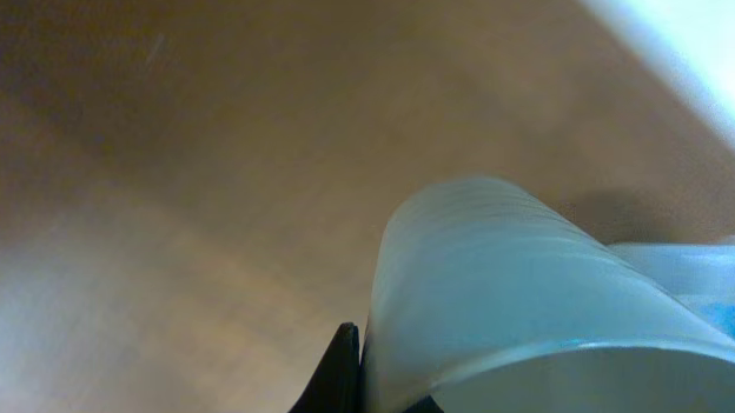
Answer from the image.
Operator: I want to know how far point column 351, row 293 is from the camera.
1. 342 millimeters
2. 175 millimeters
Robot: 1
Operator: I want to know how far point column 231, row 260 is from the camera.
1. 74 millimeters
2. 154 millimeters
3. 322 millimeters
4. 35 millimeters
Robot: 3
Operator: I want to know how far point column 15, row 362 is from the camera.
1. 152 millimeters
2. 294 millimeters
Robot: 2
